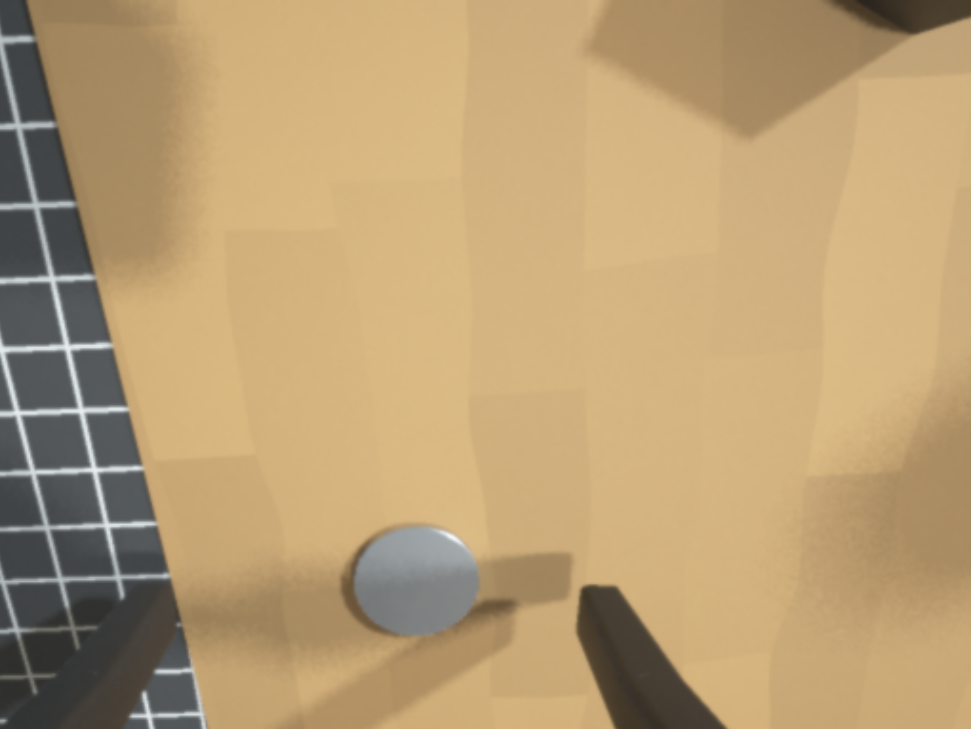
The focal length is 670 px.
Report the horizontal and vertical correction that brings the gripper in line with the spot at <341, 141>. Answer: left by 0.2 inches / up by 2.6 inches
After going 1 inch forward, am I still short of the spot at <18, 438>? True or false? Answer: false
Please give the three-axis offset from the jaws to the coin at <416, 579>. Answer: right by 0.2 inches / up by 0.0 inches / forward by 0.3 inches
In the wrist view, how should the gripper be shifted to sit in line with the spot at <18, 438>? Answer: left by 2.2 inches / up by 1.0 inches
